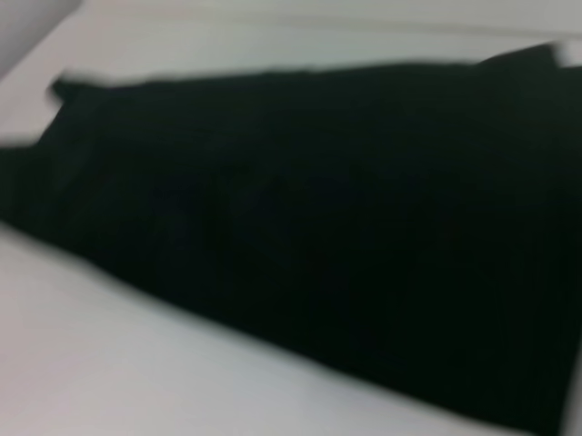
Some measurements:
In this image, the depth of the point at (532,104) is roughly 13.3 inches.
In this image, the depth of the point at (60,295) is roughly 16.5 inches.
In this image, the depth of the point at (14,110) is roughly 26.1 inches.
In this image, the depth of the point at (536,102) is roughly 13.3 inches.
In this image, the depth of the point at (445,77) is roughly 15.1 inches.
In this image, the depth of the point at (153,348) is roughly 13.8 inches.
Along the camera's viewing axis, the point at (564,155) is 12.1 inches out.
